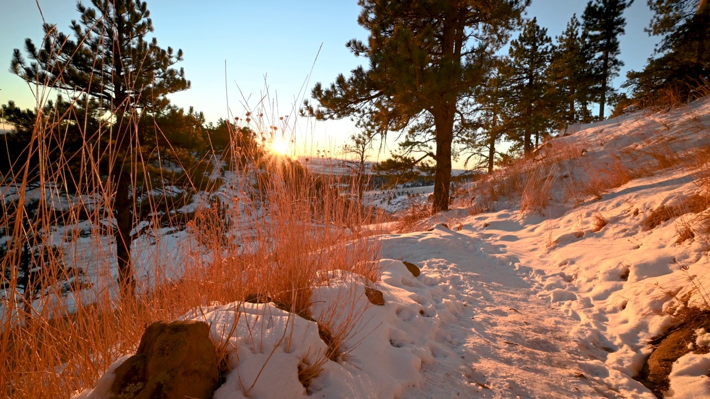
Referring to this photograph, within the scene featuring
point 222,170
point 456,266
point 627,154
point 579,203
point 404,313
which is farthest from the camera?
point 627,154

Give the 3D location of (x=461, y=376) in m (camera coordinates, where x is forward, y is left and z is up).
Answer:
(1.71, -0.58, -0.97)

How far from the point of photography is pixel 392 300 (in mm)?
2369

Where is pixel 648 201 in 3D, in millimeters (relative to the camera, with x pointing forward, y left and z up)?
(3463, -3254, -22)

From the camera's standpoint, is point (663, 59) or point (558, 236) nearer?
point (558, 236)

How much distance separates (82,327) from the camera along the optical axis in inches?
58.2

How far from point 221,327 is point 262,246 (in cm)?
63

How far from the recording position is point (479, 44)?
285 inches

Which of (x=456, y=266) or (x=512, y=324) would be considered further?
(x=456, y=266)

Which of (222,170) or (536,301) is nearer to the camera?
(222,170)

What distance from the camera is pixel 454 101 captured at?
6.39 metres

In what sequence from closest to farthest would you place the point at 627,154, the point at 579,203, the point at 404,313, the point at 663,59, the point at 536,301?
1. the point at 404,313
2. the point at 536,301
3. the point at 579,203
4. the point at 627,154
5. the point at 663,59

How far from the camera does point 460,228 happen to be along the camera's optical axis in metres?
6.01

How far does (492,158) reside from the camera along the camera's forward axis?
13203 mm

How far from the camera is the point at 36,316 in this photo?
1.54 m

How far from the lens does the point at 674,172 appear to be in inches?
154

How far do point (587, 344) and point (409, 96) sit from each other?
491cm

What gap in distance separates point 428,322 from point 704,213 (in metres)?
2.47

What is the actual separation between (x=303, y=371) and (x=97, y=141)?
1309 mm

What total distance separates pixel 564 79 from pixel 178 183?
55.0ft

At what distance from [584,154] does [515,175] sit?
146 cm

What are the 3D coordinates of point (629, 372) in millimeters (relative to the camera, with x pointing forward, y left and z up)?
(1793, -1573, -991)

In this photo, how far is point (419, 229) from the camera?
279 inches
